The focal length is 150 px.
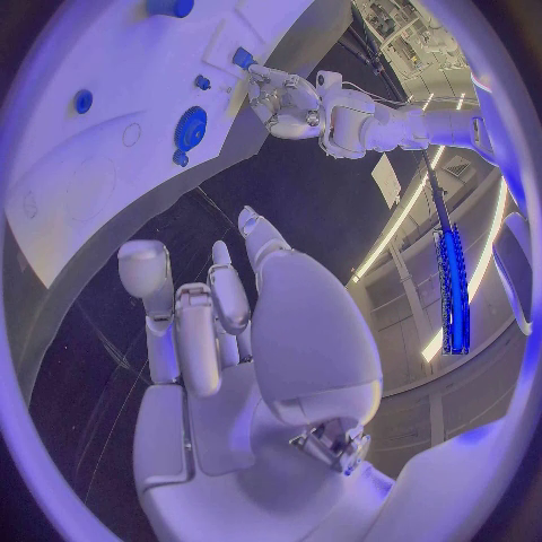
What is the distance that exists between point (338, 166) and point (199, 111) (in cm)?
103.3

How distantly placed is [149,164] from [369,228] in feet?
4.356

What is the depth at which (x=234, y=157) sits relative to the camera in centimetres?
46.1

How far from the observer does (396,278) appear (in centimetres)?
212.5

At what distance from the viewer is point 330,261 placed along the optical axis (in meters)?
1.124

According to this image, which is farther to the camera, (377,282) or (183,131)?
(377,282)

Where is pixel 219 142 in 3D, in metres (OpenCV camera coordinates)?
(-0.110, -0.243, 0.303)

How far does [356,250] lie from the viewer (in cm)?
108.8

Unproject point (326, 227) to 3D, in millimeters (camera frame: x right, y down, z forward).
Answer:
(445, -250, 1041)

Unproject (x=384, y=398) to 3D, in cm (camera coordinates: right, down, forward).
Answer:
(133.0, 114.9, 116.0)

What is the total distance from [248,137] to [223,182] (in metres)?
0.558

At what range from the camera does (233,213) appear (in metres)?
1.015

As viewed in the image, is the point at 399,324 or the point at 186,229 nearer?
the point at 186,229

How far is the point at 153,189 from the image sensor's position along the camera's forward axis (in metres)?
0.195

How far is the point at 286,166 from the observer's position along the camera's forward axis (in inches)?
36.00

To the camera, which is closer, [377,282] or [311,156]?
[311,156]

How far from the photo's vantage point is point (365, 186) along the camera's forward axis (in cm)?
93.0

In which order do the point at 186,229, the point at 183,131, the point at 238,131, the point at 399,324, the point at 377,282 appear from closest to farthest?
the point at 183,131
the point at 238,131
the point at 186,229
the point at 399,324
the point at 377,282

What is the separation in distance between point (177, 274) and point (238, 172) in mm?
646

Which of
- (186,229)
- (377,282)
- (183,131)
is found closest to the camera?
(183,131)

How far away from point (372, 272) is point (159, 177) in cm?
336.5

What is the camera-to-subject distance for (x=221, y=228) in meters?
0.969

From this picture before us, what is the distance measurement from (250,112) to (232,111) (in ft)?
0.325
